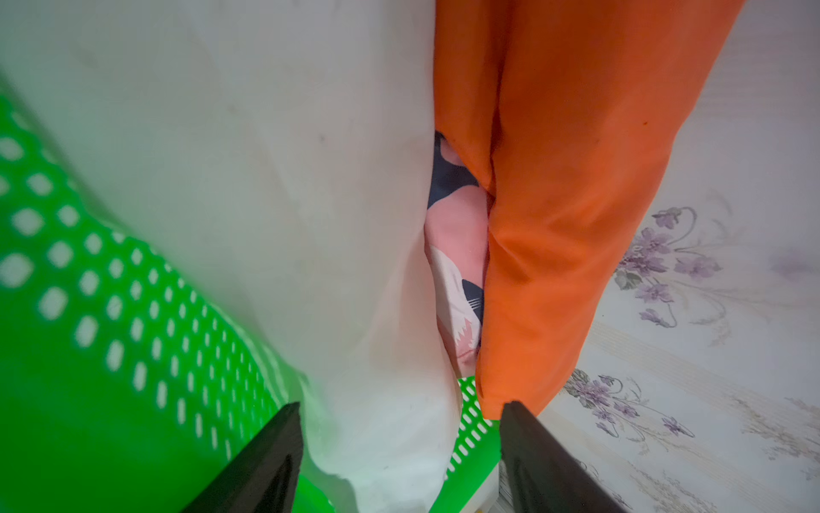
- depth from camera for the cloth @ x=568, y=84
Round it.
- 4 inches.
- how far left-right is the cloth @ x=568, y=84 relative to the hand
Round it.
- Right 2 inches.
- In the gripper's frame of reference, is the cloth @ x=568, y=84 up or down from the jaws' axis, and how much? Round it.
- Up 4 inches.
